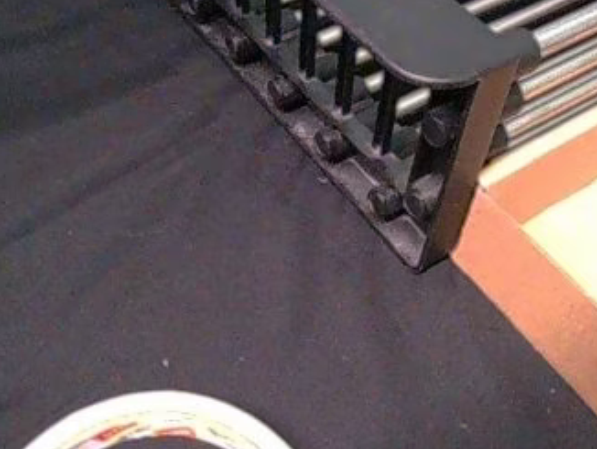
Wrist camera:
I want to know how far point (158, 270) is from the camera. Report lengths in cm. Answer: 24.0 cm
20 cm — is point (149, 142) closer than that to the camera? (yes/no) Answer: No
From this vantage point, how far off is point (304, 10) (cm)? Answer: 25.1 cm
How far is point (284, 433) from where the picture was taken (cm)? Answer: 20.4 cm
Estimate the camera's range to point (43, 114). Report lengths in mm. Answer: 286 mm
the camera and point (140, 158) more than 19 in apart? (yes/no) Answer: No
